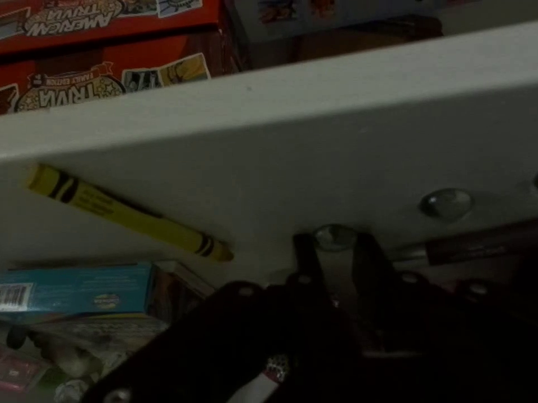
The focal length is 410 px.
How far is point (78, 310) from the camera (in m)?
0.181
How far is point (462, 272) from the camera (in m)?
0.190
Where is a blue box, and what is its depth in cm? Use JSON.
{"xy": [69, 291], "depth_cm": 18.7}
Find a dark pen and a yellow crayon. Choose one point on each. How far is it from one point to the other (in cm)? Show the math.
Dark pen: pixel (511, 238), depth ≈ 15.5 cm
Yellow crayon: pixel (130, 215), depth ≈ 14.9 cm
Gap across the image ≈ 14.2 cm
Depth gap = 15.5 − 14.9 = 0.6 cm
Straight-line distance = √(gap across the image² + depth gap²) = √(14.2² + 0.6²) = 14.2 cm
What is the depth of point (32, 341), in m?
0.273
